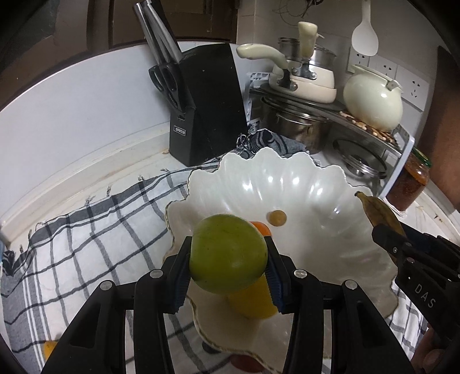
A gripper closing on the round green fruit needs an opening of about 4.1 cm.
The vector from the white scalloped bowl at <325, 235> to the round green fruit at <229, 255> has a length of 20.3 cm.
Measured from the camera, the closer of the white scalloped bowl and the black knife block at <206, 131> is the white scalloped bowl.
